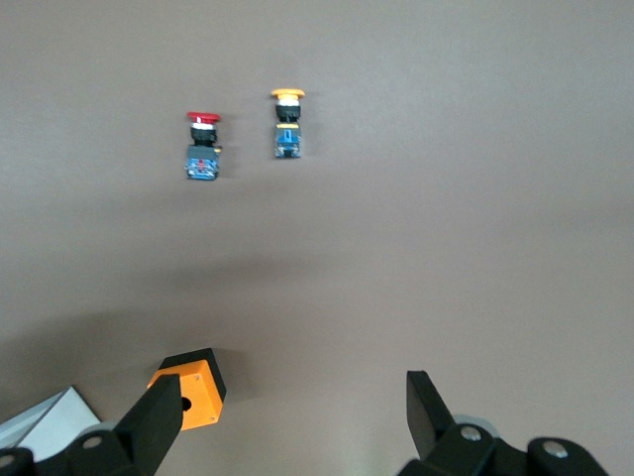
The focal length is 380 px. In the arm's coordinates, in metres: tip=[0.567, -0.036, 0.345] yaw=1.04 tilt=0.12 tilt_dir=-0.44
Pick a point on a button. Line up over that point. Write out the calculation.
Button: at (203, 144)
Going straight down, the gripper lands at: (305, 222)
Gap right in the picture ≈ -0.118 m
Gap up in the picture ≈ 0.101 m
Picture right, in the arm's axes = (cos(yaw), sin(yaw)) = (cos(1.04), sin(1.04)) = (0.506, 0.862)
Picture up, in the arm's axes = (-sin(yaw), cos(yaw)) = (-0.862, 0.506)
Move = gap right × picture right + gap up × picture up = -0.118 × (0.506, 0.862) + 0.101 × (-0.862, 0.506) = (-0.147, -0.051) m
Goal = tip + move = (0.567, -0.036) + (-0.147, -0.051) = (0.420, -0.087) m
Length of the move = √((-0.147)² + (-0.051)²) = 0.156 m
Lined up before moving (within 0.02 m)? 0.156 ≥ 0.02, so no
